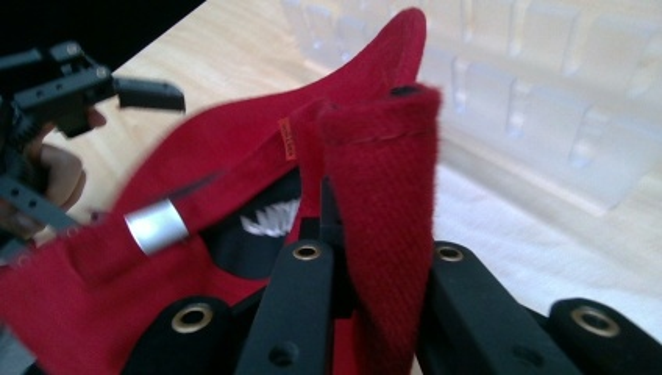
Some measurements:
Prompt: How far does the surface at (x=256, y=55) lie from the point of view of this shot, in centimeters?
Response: 38.6cm

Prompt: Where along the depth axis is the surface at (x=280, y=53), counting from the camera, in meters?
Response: 0.376m

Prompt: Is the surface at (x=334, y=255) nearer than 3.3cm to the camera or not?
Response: no

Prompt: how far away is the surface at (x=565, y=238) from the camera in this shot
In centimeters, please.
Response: 20.1cm

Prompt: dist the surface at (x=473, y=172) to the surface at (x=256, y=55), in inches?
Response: 10.8in

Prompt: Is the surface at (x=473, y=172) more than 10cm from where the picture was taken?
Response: yes

